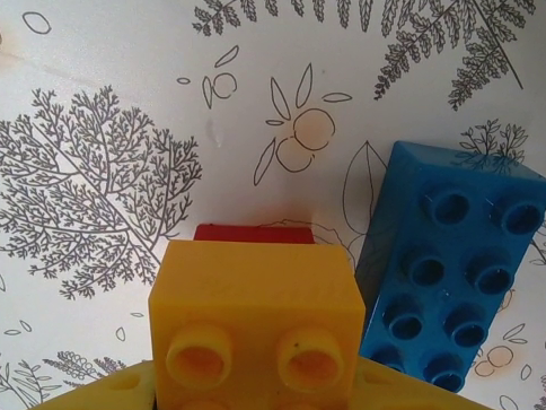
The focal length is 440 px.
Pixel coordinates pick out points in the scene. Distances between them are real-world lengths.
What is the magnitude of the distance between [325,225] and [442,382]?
53 mm

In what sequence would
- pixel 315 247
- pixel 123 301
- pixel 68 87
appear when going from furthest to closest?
1. pixel 123 301
2. pixel 68 87
3. pixel 315 247

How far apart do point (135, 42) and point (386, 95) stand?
61 millimetres

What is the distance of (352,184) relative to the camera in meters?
0.118

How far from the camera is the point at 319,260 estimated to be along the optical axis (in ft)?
0.261

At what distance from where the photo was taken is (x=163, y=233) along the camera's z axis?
121mm

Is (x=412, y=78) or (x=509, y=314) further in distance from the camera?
(x=509, y=314)

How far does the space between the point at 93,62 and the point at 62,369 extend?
10.0 centimetres

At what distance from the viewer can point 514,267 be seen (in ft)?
0.350

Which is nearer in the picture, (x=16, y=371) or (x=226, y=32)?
(x=226, y=32)

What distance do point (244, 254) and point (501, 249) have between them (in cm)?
6.3

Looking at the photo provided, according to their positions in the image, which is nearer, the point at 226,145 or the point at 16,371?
the point at 226,145

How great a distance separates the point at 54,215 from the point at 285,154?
6.5cm

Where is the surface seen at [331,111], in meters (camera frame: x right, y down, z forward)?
(0.014, -0.023, 0.110)

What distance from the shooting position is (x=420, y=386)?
7.7 cm

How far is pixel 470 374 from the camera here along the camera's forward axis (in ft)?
0.483

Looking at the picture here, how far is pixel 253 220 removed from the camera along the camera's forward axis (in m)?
0.121

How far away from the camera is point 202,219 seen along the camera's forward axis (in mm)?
120

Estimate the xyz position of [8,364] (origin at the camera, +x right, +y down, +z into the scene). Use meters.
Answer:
(-0.087, 0.053, 0.138)

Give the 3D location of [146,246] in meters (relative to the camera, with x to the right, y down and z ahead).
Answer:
(-0.036, 0.012, 0.123)

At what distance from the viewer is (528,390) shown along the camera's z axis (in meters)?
0.151

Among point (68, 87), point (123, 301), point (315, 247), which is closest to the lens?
point (315, 247)

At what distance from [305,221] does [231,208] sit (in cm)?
2.0
